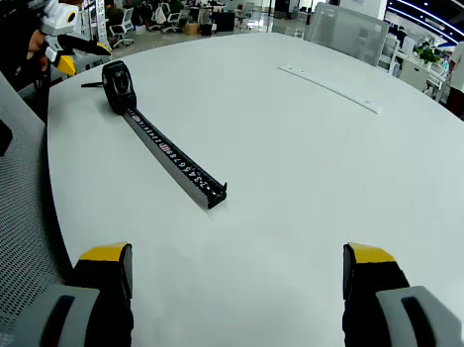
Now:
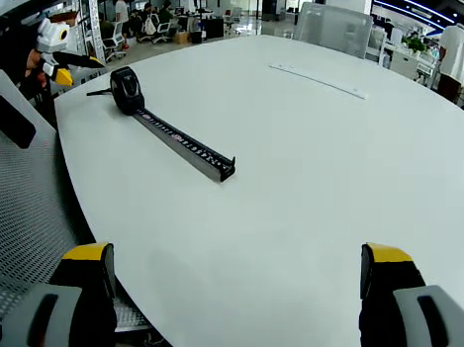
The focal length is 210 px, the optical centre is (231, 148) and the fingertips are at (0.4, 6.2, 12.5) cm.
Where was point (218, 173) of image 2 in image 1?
[206, 199]
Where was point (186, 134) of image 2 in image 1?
[175, 146]
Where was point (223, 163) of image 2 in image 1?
[212, 188]
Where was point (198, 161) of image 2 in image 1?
[185, 181]
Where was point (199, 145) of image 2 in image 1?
[188, 161]
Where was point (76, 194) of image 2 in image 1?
[55, 205]
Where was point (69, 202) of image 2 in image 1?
[48, 214]
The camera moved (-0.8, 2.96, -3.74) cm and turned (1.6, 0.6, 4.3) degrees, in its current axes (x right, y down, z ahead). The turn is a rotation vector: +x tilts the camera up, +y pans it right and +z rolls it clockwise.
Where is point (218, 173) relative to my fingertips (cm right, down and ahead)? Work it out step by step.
In image 1: (206, 199)
Lens distortion: small
With the camera's turn undone = (206, 199) rotated by (-1.6, -0.6, -4.3) degrees = (208, 207)
Parallax in y = 207 - 173 = 34 px
Pixels from centre = 207 - 148 = 59 px
Depth = (focal length * move down - pixels from centre * move ahead) / parallax = (210 * 2.96 - 59 * (-3.74)) / 34 = (621.6 - (-220.66)) / 34 = 842.26 / 34 = 24.8 cm
Right of the camera = (x - centre x) * depth / focal length = (218 - 231) * 24.8 / 210 = -1.5 cm
Down from the camera = (y - centre y) * depth / focal length = (173 - 148) * 24.8 / 210 = 3.0 cm
Offset = (right, down, depth) - fingertips = (-1.5, 3.0, 24.8) - (0.4, 6.2, 12.5) = (-1.9, -3.2, 12.3) cm
Would closing now pinch that exact spot? no
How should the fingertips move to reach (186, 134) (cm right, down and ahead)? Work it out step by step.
In image 1: (175, 146)
Lens distortion: small
With the camera's turn undone = (175, 146) rotated by (-1.6, -0.6, -4.3) degrees = (173, 156)
Parallax in y = 156 - 134 = 22 px
Pixels from centre = 156 - 148 = 8 px
Depth = (focal length * move down - pixels from centre * move ahead) / parallax = (210 * 2.96 - 8 * (-3.74)) / 22 = (621.6 - (-29.92)) / 22 = 651.52 / 22 = 29.6 cm
Right of the camera ≈ -6.5 cm
Down from the camera ≈ -2.0 cm
Offset = (right, down, depth) - fingertips = (-6.5, -2.0, 29.6) - (0.4, 6.2, 12.5) = (-6.9, -8.2, 17.1) cm
Would closing now pinch that exact spot? no
